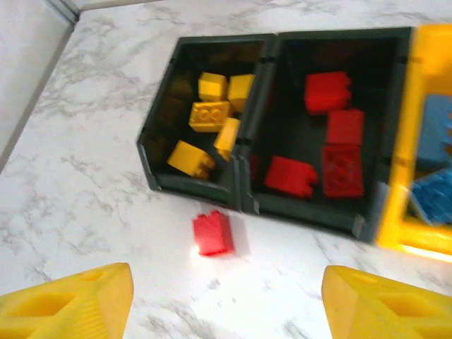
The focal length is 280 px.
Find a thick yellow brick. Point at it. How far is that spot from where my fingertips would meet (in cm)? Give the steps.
Where the fingertips would meet: at (227, 279), depth: about 9.3 cm
Thick yellow brick: at (212, 85), depth: about 34.7 cm
Ahead = object depth - fingertip depth = 34.7 - 9.3 = 25.4 cm
Right of the fingertips: about -1.7 cm
Down from the fingertips: about -14.4 cm
Distance = sqrt(ahead^2 + right^2 + down^2) = sqrt(25.4^2 + (-1.7)^2 + (-14.4)^2) = 29.2 cm
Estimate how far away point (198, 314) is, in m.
0.29
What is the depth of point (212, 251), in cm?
27.7
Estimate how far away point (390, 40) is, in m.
0.24
